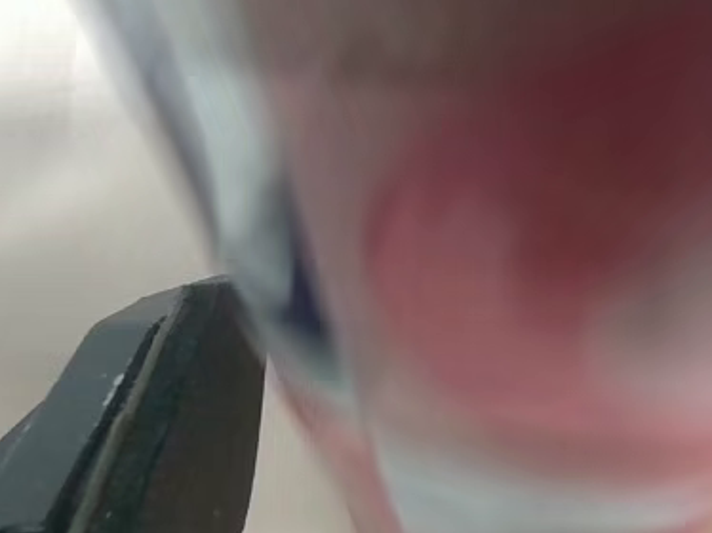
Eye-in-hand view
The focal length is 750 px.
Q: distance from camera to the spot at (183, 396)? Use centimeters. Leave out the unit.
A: 7.4
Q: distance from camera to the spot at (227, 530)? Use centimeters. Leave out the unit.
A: 8.7
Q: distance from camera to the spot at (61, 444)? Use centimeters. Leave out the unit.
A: 6.3
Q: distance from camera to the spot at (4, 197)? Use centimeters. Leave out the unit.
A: 20.0
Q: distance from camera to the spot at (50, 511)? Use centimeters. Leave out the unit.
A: 6.0
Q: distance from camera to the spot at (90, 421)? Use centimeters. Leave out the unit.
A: 6.5
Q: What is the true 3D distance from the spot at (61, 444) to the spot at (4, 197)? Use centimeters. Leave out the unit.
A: 15.4
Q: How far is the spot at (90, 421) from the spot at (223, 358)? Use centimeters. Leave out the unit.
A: 1.8
